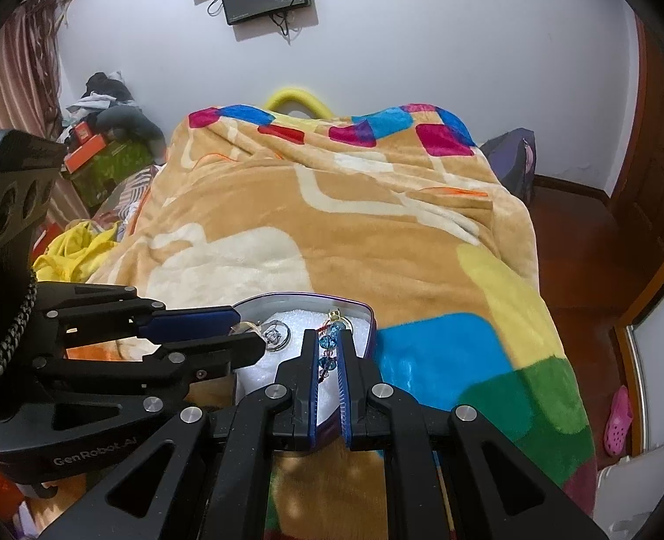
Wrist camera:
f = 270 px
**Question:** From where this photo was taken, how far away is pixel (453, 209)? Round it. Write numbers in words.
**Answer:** thirty-three centimetres

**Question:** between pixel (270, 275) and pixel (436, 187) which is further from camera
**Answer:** pixel (436, 187)

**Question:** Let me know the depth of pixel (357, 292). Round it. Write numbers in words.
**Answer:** twenty centimetres

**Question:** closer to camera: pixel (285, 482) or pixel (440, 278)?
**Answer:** pixel (285, 482)

